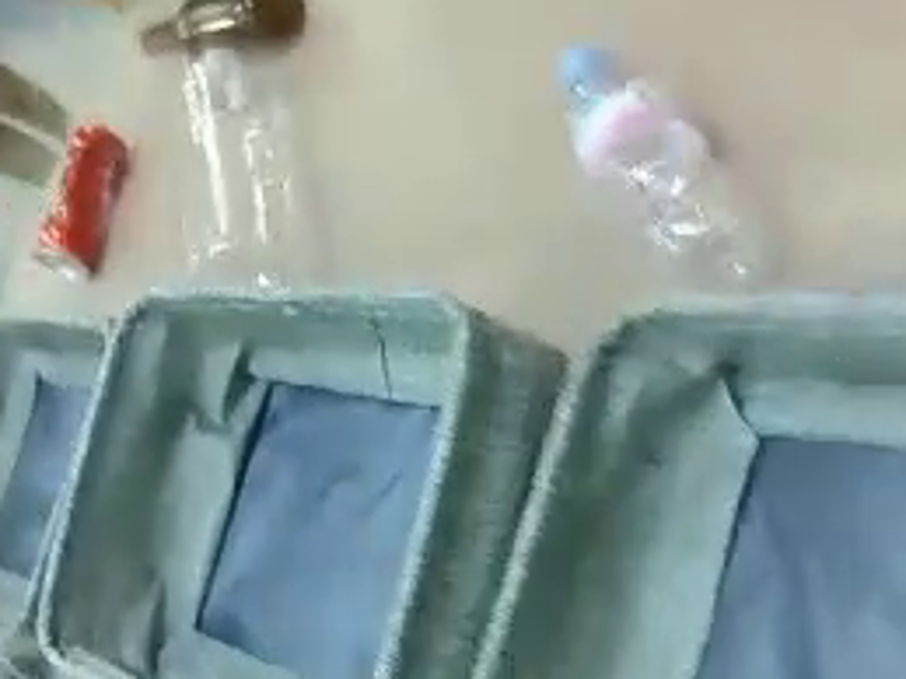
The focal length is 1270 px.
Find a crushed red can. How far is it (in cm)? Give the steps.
Location: (85, 190)
Edges: (61, 270), (108, 130)
Size in pixels = √((108 - 61)² + (270 - 130)²) = 148 px
True size ≈ 12.4 cm
Distance from the camera = focal length × true size / size in pixels = 1270 × 12.4 / 148 = 106.4 cm
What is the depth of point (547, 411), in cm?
55.3
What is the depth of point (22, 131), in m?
2.48
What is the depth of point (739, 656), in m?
0.48
